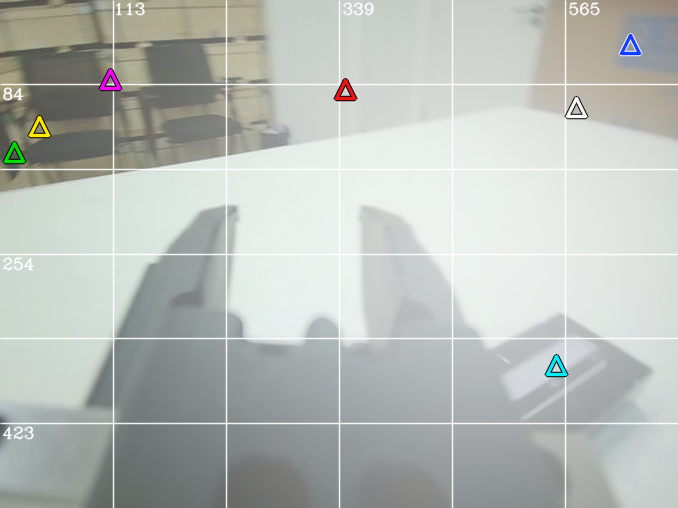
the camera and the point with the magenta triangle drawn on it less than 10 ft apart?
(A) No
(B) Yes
(B)

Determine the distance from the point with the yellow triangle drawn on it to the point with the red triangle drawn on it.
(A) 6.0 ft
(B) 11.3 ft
(A)

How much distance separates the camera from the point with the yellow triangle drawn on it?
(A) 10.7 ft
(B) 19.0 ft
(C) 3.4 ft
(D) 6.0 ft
(D)

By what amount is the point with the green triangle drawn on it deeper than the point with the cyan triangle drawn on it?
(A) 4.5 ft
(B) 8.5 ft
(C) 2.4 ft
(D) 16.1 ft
(A)

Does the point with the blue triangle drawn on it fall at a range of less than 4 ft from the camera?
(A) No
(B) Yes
(B)

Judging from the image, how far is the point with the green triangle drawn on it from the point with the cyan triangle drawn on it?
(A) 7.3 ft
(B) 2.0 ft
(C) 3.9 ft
(A)

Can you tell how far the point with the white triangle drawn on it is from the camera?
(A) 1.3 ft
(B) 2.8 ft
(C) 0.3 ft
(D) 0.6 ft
(B)

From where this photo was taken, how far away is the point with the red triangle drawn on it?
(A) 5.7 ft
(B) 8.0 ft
(B)

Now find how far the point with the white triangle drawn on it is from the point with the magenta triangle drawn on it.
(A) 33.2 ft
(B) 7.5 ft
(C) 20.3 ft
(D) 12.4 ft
(B)

